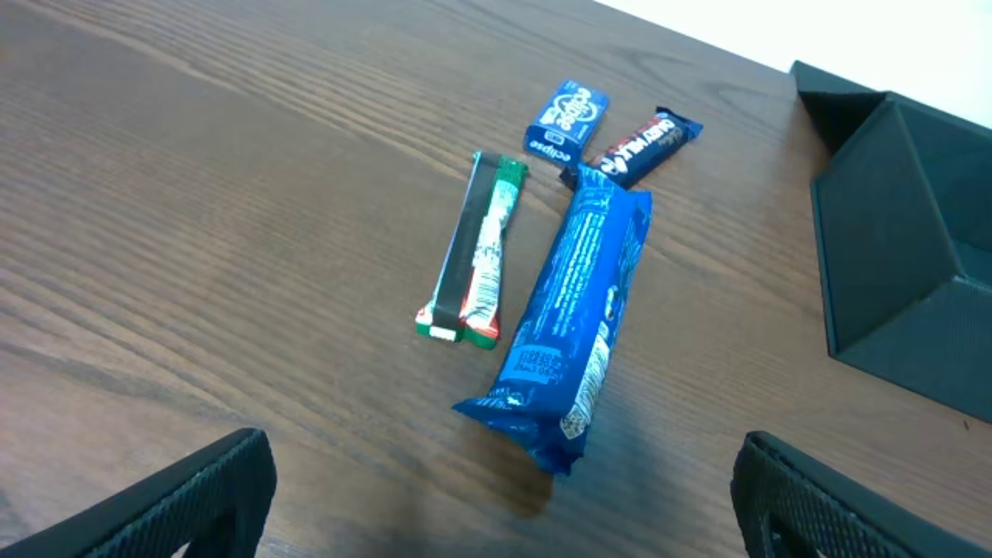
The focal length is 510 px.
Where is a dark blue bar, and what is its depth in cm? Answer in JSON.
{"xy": [644, 148], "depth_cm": 34.8}
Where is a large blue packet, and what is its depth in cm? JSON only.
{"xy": [566, 318], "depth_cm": 21.1}
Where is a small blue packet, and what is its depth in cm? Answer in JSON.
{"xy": [561, 121], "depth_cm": 34.1}
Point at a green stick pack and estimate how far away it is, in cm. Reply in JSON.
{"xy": [478, 248], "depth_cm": 25.8}
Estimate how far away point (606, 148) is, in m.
0.373
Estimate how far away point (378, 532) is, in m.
0.188
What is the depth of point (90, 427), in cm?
19.0
